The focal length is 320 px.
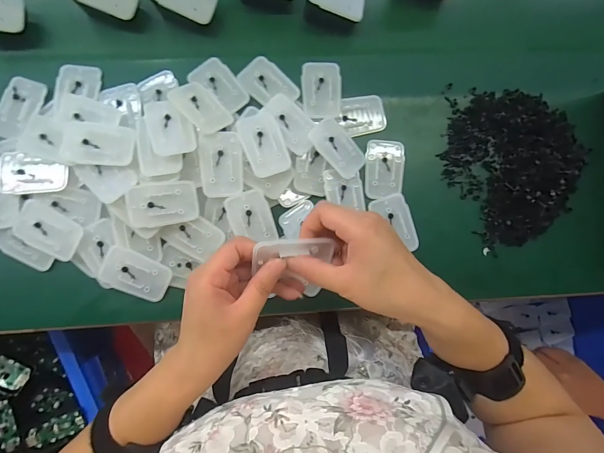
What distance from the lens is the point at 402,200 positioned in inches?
14.86

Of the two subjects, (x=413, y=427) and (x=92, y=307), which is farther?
(x=92, y=307)

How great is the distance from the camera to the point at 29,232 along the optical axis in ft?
1.11

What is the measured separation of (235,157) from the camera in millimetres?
349

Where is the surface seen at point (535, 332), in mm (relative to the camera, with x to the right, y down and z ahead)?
(496, 225, 688)

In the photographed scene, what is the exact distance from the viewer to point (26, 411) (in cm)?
43.0

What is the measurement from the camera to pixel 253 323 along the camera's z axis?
0.833 feet

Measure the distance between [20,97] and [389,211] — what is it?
422 millimetres

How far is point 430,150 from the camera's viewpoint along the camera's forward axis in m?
0.39

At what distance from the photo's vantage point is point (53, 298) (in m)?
0.35

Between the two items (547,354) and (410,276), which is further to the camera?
(547,354)

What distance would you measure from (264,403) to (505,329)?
8.28 inches

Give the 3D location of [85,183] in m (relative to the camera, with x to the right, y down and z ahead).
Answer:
(-0.226, -0.045, 0.339)

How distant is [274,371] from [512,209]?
328 mm

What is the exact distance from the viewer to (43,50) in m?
0.36

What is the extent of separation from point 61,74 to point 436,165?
0.43 meters

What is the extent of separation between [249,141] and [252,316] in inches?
7.36

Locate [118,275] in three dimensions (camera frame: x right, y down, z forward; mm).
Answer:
(-195, 52, 345)

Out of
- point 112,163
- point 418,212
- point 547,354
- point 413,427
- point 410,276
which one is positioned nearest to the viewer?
point 413,427

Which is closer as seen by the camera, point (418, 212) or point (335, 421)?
point (335, 421)

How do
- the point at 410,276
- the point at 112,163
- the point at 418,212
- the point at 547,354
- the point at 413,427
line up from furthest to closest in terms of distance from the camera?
the point at 547,354
the point at 418,212
the point at 112,163
the point at 410,276
the point at 413,427

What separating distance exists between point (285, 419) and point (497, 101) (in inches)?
15.98

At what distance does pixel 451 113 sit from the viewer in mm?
390
